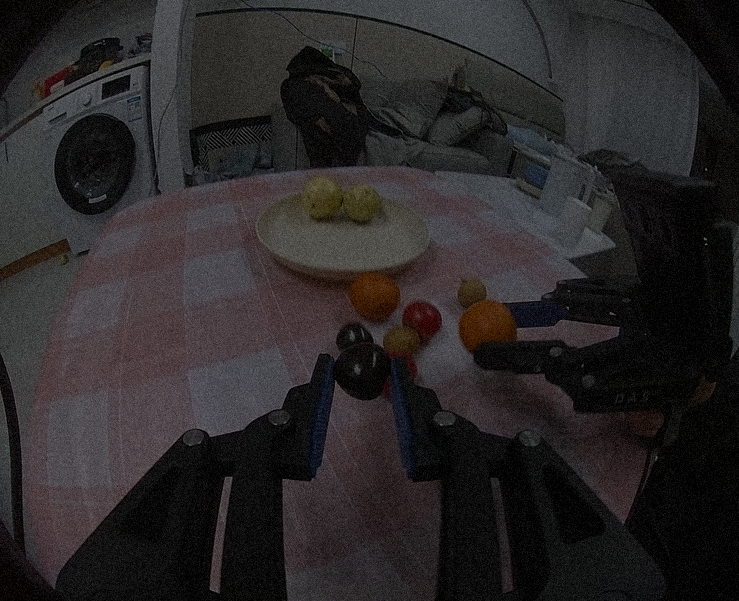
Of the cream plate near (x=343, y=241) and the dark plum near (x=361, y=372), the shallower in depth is the dark plum.
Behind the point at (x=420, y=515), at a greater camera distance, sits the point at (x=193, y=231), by eight inches.
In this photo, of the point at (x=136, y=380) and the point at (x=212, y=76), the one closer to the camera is the point at (x=136, y=380).
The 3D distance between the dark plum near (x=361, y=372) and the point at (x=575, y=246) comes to thirty-three inches.
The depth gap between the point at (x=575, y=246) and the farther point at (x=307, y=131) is twelve inches.
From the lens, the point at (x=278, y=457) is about three inches away.
